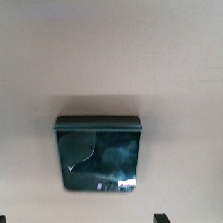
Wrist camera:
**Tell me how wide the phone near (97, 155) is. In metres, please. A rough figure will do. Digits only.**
0.07

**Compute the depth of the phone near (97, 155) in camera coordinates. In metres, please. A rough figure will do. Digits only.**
0.22

